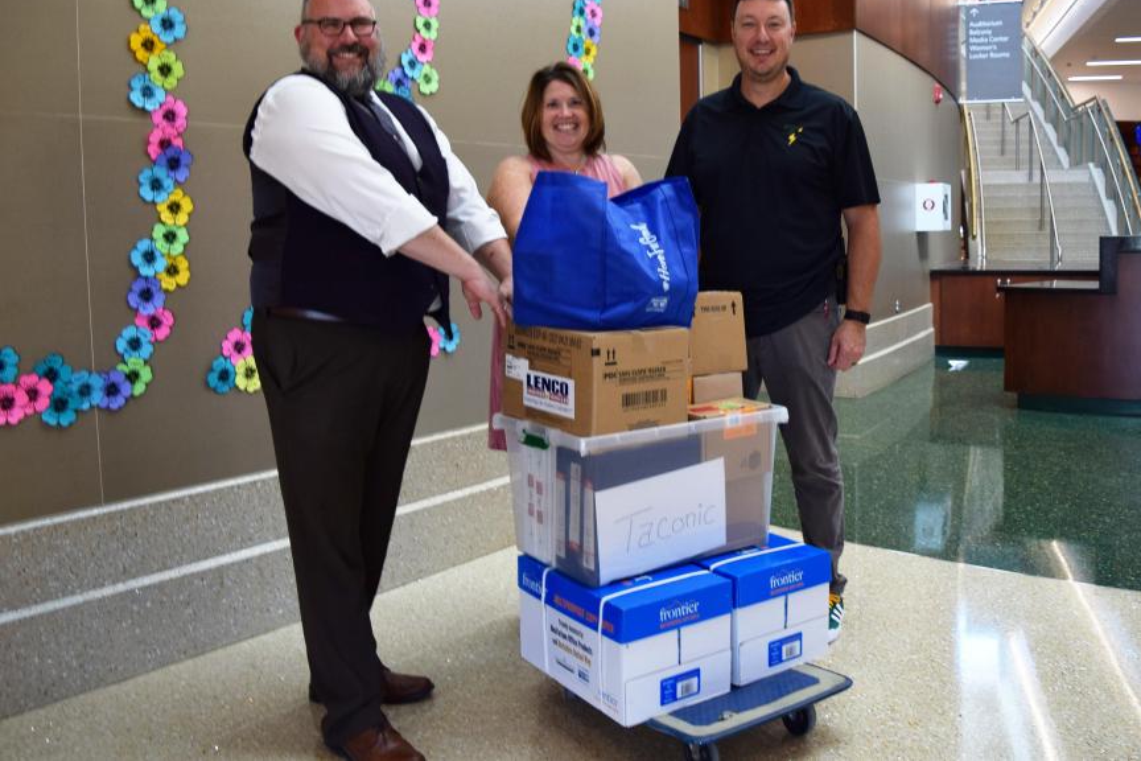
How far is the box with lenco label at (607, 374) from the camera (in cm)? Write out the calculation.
Edges: (502, 380), (691, 384)
Actual size: about 37.2 cm
Size in pixels = sqrt((691 - 502)^2 + (384 - 380)^2) = 189 px
Focal length: about 1040 px
Depth = focal length * actual size / size in pixels = 1040 * 37.2 / 189 = 204.7 cm
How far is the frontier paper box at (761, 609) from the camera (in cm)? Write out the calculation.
Edges: (769, 534), (769, 675)
Actual size: about 30.2 cm
Size in pixels = 675 - 534 = 141 px
Depth = focal length * actual size / size in pixels = 1040 * 30.2 / 141 = 222.8 cm
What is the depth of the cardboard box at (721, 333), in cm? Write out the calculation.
Edges: (716, 291), (719, 374)
Actual size: about 19.2 cm
Size in pixels = sqrt((719 - 716)^2 + (374 - 291)^2) = 83 px
Depth = focal length * actual size / size in pixels = 1040 * 19.2 / 83 = 240.6 cm
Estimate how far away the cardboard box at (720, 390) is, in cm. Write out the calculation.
Edges: (691, 391), (742, 384)
Actual size: about 11.7 cm
Size in pixels = sqrt((742 - 691)^2 + (391 - 384)^2) = 51 px
Depth = focal length * actual size / size in pixels = 1040 * 11.7 / 51 = 238.6 cm
